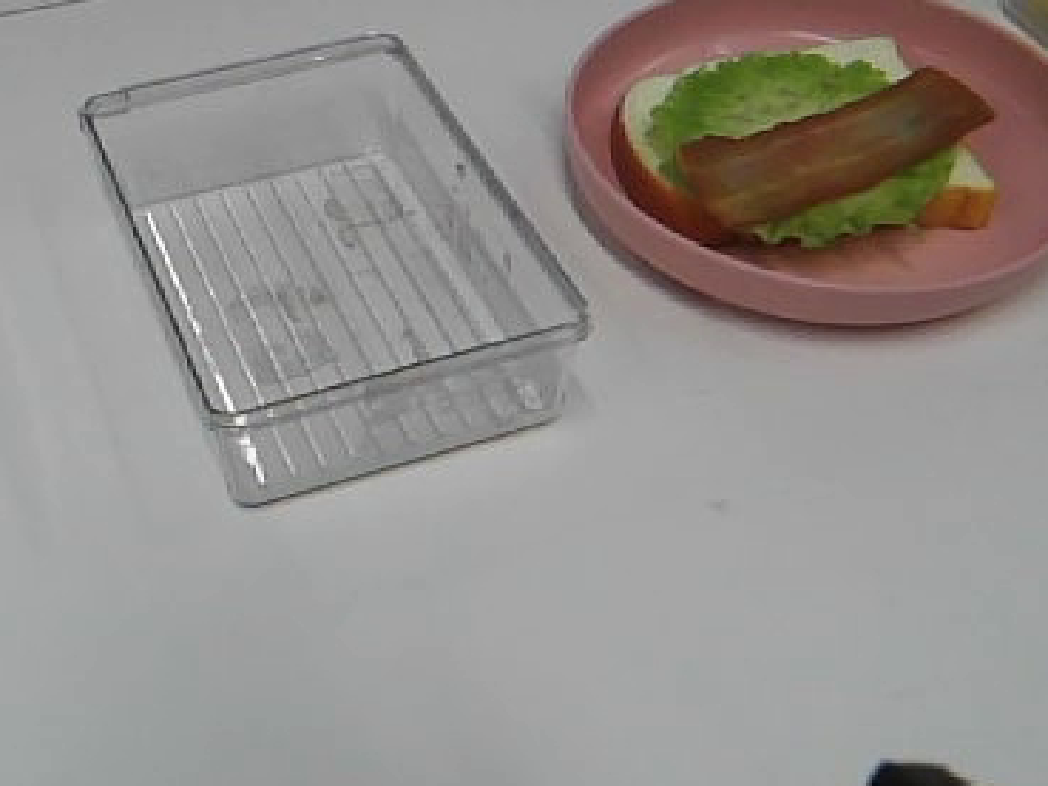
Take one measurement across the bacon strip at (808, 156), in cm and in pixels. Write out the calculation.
Physical size ≈ 12.4 cm
Edge pixels: (693, 193), (983, 102)
Apparent size = √((983 − 693)² + (193 − 102)²) = 304 px
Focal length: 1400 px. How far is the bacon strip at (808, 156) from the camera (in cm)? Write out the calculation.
Distance = focal length × physical size ÷ apparent size = 1400 × 12.4 ÷ 304 = 57.1 cm
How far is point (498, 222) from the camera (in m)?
0.51
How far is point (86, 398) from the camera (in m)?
0.51
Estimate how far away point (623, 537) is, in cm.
46.3
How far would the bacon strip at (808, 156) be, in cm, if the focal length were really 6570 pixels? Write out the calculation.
Distance = focal length × physical size ÷ apparent size = 6570 × 12.4 ÷ 304 = 268.0 cm
